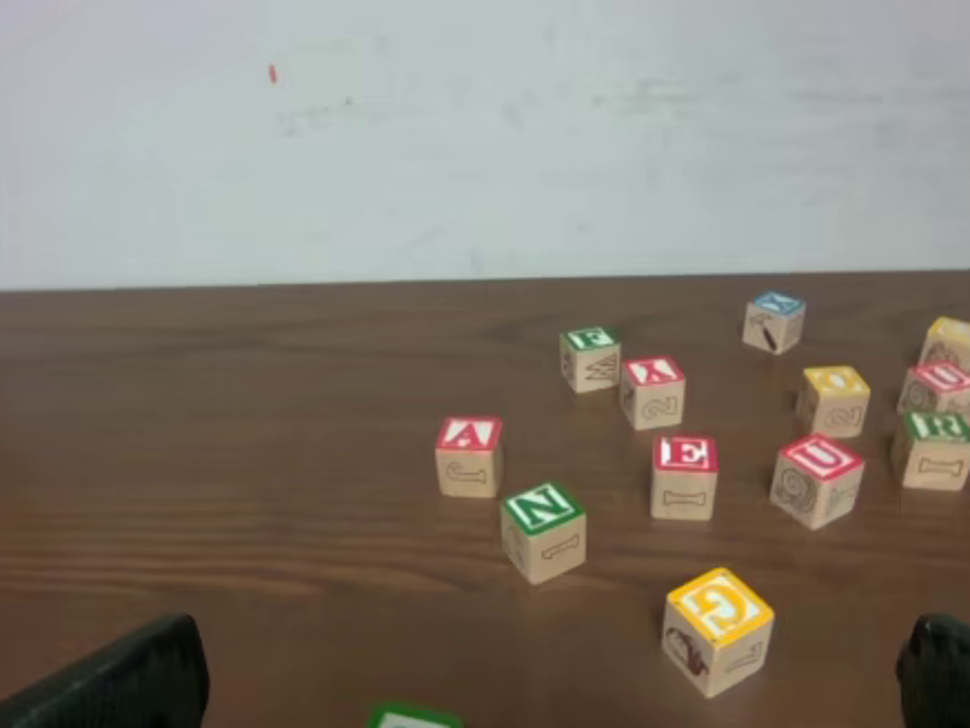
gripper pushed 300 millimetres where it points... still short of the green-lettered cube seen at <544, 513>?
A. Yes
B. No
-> B
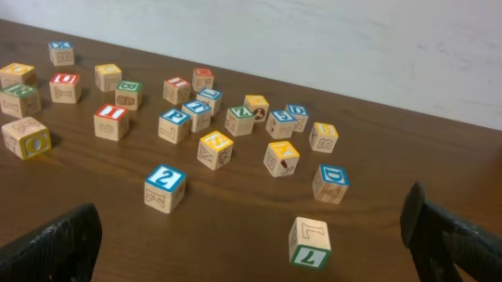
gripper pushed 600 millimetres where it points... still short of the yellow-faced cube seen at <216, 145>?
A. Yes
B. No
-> B
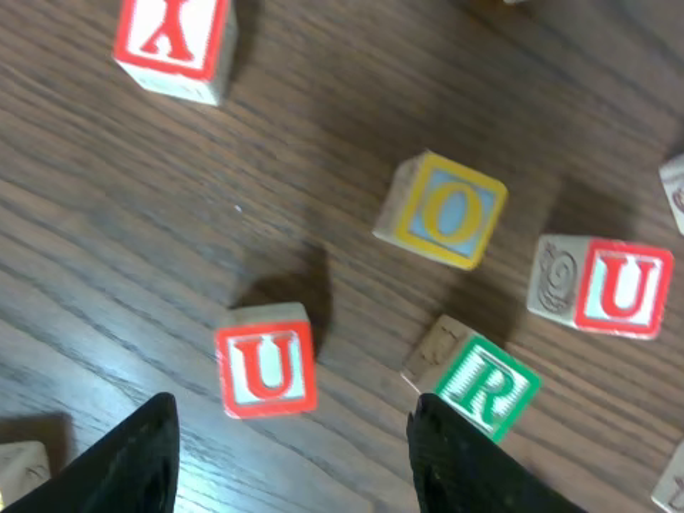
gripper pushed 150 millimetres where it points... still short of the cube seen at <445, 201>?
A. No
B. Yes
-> A
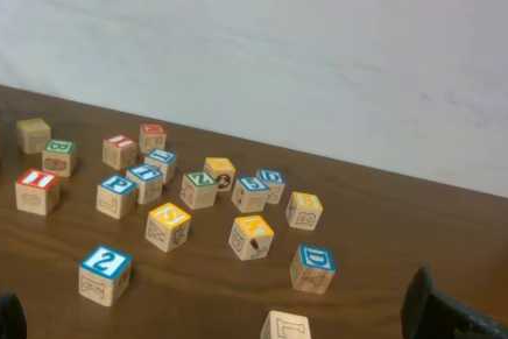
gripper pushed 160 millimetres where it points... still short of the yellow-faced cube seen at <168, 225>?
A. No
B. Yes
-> B
